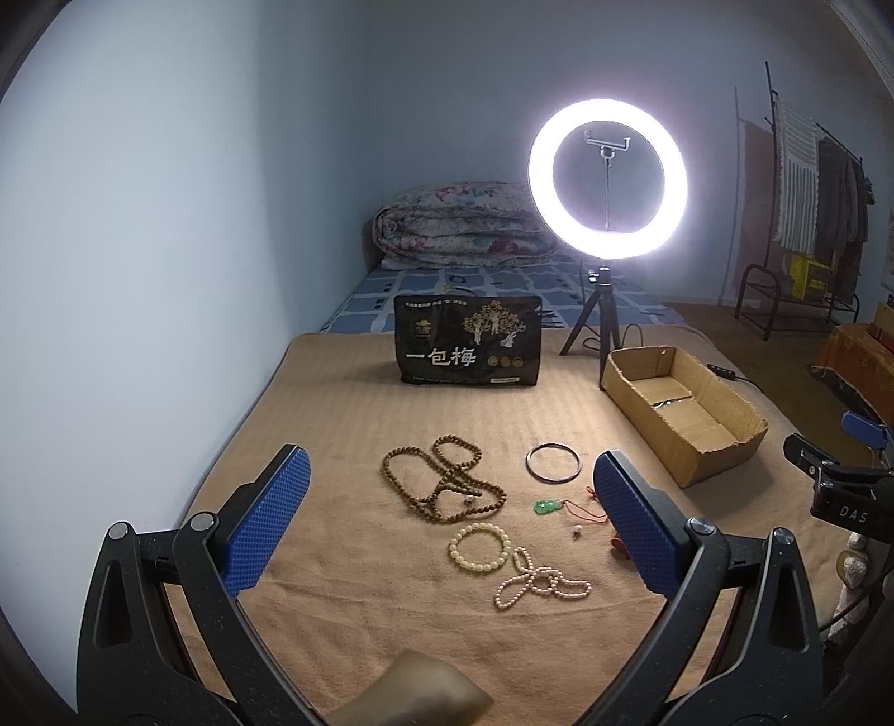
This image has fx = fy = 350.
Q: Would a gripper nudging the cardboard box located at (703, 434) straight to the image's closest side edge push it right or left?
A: right
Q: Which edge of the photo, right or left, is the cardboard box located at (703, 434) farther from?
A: left
